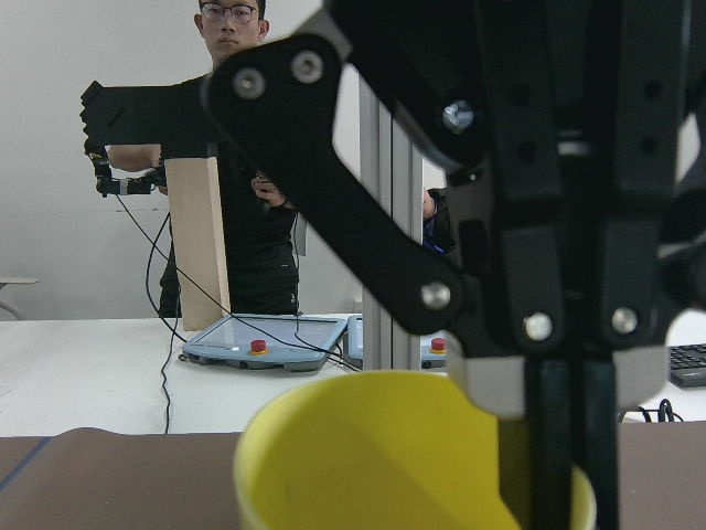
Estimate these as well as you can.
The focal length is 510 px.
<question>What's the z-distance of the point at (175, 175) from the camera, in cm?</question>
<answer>113.2 cm.</answer>
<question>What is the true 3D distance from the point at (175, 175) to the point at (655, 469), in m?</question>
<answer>1.016 m.</answer>
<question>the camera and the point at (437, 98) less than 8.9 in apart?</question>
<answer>Yes.</answer>
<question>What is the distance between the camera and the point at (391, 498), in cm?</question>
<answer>16.2 cm.</answer>
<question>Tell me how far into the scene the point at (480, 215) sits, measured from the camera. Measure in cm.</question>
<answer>11.5 cm.</answer>
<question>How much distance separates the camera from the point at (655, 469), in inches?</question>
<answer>20.3 in.</answer>
